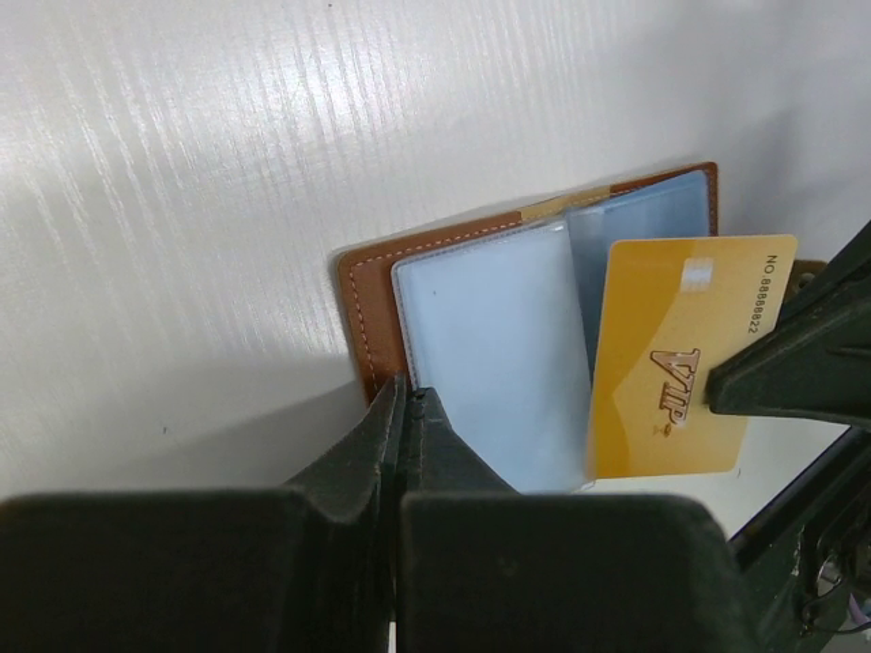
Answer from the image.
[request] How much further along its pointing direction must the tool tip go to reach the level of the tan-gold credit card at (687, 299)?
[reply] roughly 27 mm
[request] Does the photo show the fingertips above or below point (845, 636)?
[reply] above
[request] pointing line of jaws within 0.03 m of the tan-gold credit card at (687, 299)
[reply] nope
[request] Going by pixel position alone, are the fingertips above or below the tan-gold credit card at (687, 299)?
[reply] below
